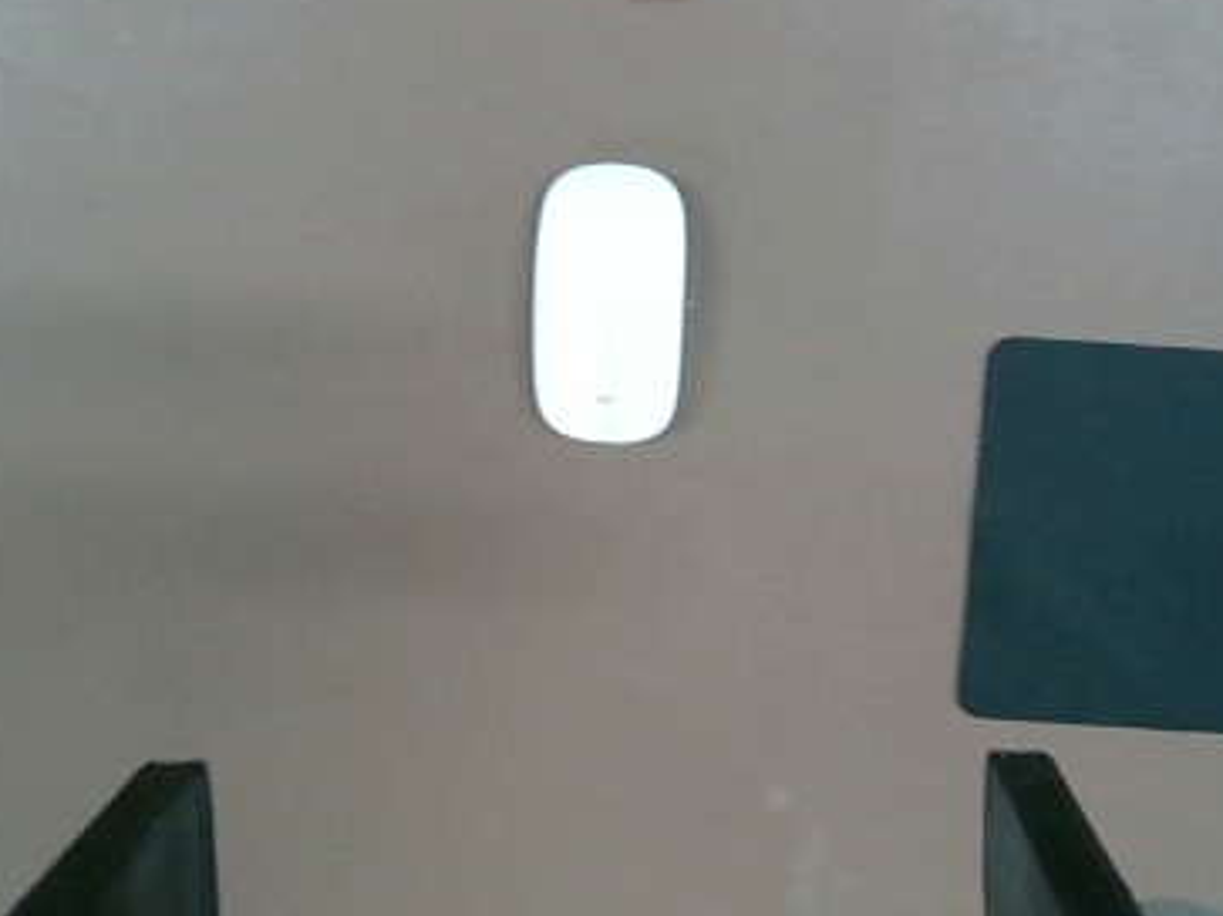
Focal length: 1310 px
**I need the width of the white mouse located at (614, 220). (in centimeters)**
6.0 centimeters

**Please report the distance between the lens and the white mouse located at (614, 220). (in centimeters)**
52.2 centimeters

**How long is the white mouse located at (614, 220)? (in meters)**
0.113 meters

